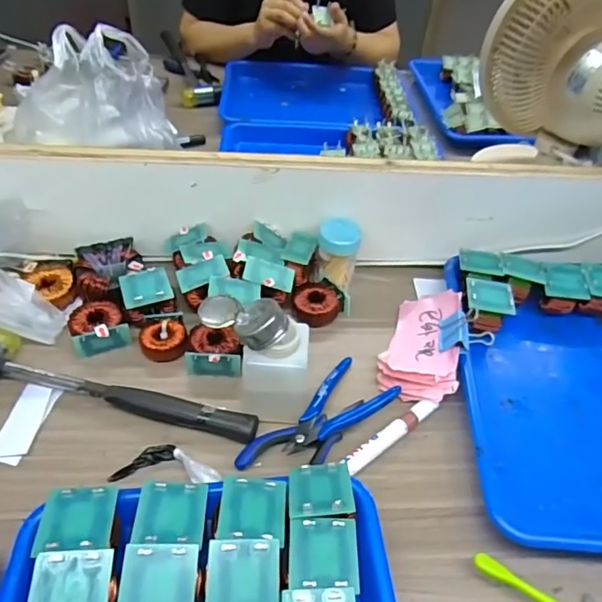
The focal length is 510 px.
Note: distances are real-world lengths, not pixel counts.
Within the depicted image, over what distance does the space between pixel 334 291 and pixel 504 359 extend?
0.620ft

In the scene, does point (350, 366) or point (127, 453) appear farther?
point (350, 366)

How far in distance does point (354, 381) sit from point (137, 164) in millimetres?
304

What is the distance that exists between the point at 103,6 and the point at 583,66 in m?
1.765

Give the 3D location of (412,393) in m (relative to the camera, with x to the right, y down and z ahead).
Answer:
(0.104, 0.087, 0.478)

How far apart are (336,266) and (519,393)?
22.7 cm

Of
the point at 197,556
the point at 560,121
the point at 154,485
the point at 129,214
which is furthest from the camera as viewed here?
the point at 560,121

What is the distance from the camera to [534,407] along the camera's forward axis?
48.3 cm

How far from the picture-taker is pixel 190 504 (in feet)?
1.173

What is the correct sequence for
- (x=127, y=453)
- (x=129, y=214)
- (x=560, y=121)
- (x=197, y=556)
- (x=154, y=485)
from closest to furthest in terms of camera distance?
(x=197, y=556)
(x=154, y=485)
(x=127, y=453)
(x=129, y=214)
(x=560, y=121)

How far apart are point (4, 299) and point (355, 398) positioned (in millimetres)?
344

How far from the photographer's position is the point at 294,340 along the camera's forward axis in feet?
1.353

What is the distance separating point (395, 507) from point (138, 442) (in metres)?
0.220

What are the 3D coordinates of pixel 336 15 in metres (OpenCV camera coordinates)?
(0.061, -0.485, 0.875)

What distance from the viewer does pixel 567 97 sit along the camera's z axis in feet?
1.934

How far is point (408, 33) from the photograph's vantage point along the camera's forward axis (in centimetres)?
194.2

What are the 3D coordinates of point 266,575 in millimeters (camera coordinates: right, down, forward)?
(-22, 173, 324)

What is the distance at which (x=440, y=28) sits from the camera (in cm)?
196.9

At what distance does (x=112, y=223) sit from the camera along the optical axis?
557mm

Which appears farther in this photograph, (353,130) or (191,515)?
(353,130)

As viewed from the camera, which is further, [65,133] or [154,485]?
[65,133]

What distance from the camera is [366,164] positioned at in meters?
0.542

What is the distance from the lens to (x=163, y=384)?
0.495 metres
